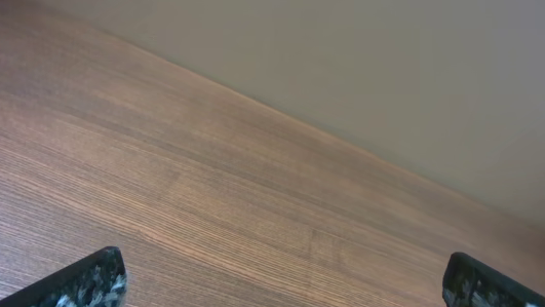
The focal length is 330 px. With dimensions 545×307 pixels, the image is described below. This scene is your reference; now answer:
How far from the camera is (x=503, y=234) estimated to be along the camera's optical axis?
592 millimetres

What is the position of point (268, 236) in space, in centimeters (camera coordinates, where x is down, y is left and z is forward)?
(8.7, 0.4, 34.9)

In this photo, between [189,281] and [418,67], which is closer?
[189,281]

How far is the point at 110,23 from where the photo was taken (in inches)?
23.37

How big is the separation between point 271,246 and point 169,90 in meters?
0.299

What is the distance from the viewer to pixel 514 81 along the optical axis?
1.841 feet

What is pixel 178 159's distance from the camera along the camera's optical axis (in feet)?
1.279

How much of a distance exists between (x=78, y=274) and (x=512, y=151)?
0.752m

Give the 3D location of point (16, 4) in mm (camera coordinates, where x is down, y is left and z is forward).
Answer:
(-233, 399, 532)

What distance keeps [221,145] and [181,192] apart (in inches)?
4.49

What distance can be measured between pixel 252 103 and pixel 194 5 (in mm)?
190

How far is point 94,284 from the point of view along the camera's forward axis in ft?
0.271

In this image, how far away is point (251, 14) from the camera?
562mm

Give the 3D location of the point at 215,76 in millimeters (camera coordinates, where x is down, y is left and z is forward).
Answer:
(-143, 106, 622)

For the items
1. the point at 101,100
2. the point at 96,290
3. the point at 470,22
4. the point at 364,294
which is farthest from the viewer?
the point at 470,22

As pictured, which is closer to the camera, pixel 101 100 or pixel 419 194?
pixel 101 100

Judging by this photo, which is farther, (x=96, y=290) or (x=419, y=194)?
(x=419, y=194)

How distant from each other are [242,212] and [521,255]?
0.521m

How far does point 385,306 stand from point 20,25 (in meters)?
0.604

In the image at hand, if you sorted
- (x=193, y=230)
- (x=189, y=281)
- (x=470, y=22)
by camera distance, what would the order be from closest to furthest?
(x=189, y=281) → (x=193, y=230) → (x=470, y=22)

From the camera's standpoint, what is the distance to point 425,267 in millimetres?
417

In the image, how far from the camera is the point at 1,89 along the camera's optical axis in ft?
1.196

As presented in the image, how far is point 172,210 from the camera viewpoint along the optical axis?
0.326 m
